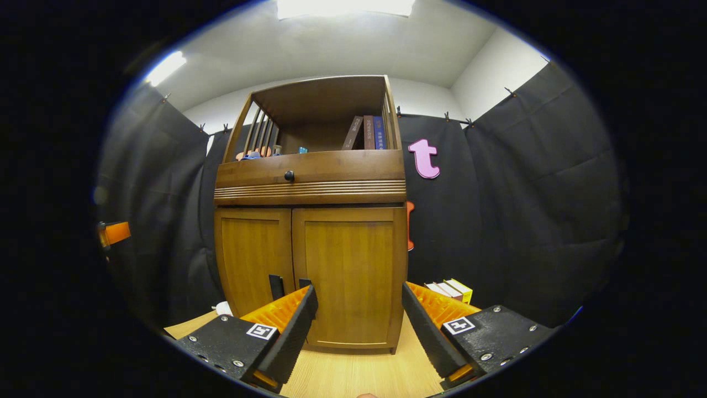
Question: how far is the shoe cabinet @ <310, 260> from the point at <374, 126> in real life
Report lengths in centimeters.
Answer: 63.3 centimetres

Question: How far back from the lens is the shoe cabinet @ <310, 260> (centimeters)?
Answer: 42.4 centimetres

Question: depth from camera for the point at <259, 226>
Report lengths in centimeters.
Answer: 43.8 centimetres

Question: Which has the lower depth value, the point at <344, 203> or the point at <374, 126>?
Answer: the point at <344, 203>

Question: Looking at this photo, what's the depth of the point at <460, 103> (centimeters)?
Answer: 168.1 centimetres

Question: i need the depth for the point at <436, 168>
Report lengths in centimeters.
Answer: 101.8 centimetres

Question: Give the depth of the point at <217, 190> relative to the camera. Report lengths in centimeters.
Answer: 44.1 centimetres

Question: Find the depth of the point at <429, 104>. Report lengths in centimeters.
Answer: 173.1 centimetres

